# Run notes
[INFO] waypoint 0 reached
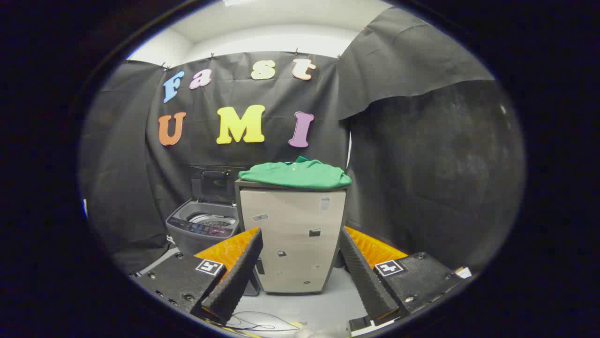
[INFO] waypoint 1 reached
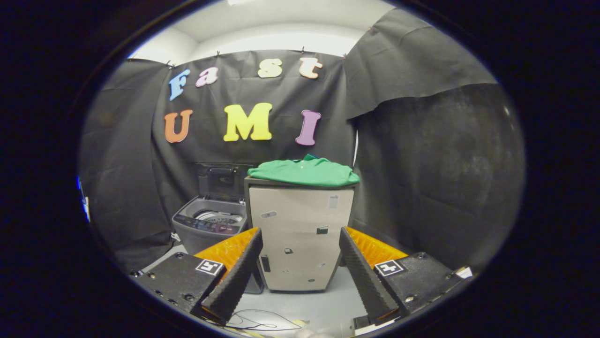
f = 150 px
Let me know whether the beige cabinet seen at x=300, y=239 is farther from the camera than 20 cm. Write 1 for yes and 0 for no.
1
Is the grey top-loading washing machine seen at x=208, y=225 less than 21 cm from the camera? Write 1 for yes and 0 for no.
0
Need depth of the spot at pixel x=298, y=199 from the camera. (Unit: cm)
48.2 cm
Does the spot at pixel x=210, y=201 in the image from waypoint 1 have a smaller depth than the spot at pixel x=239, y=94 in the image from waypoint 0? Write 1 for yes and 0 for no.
1
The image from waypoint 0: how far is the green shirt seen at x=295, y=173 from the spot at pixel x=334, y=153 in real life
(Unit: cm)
63.0 cm
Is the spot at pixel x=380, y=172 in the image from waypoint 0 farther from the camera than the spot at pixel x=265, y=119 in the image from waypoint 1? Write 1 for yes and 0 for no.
0
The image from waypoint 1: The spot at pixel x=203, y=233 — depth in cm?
44.7 cm
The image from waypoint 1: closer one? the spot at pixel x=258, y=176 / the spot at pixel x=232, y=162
the spot at pixel x=258, y=176
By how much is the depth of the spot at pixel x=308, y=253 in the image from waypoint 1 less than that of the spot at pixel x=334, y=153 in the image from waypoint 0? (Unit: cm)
56.5 cm
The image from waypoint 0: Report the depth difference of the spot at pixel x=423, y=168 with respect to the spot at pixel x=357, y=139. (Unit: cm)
-50.3 cm
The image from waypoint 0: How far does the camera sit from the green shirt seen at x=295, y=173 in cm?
53.6 cm
